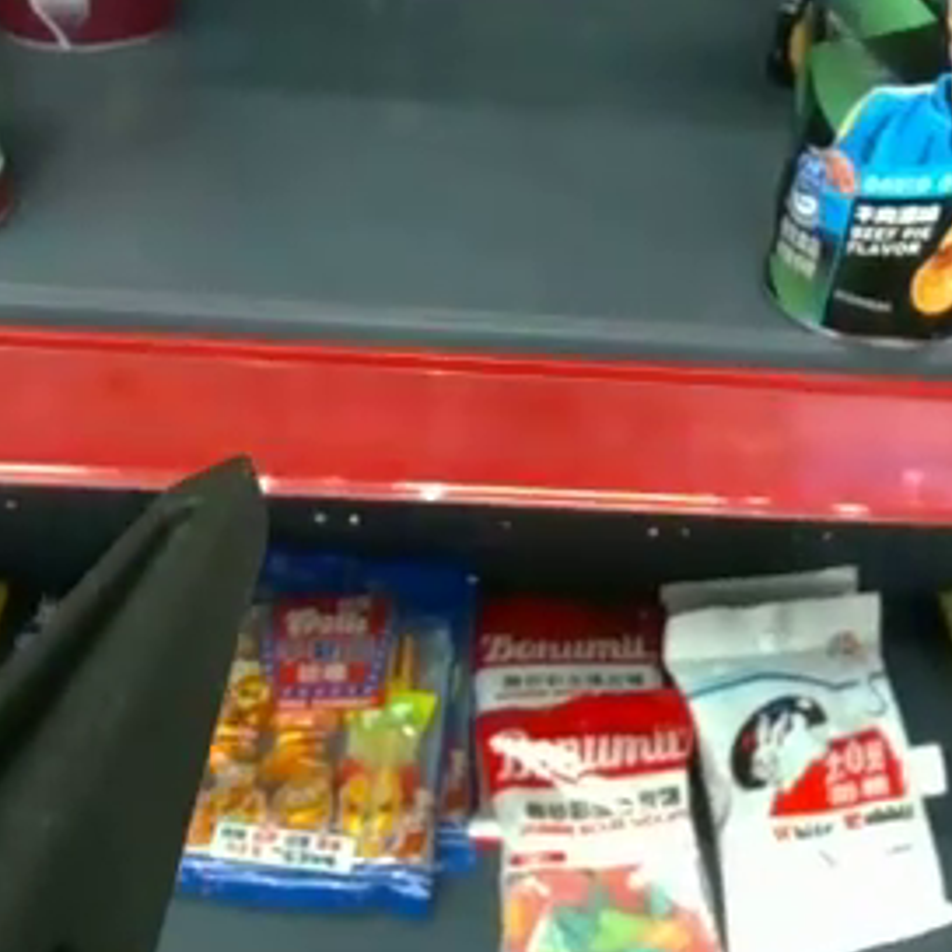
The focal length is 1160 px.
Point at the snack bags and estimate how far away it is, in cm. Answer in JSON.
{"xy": [561, 799], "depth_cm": 63.2}
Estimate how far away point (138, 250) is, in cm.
31.3
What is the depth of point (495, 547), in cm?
75.5
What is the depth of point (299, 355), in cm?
29.3
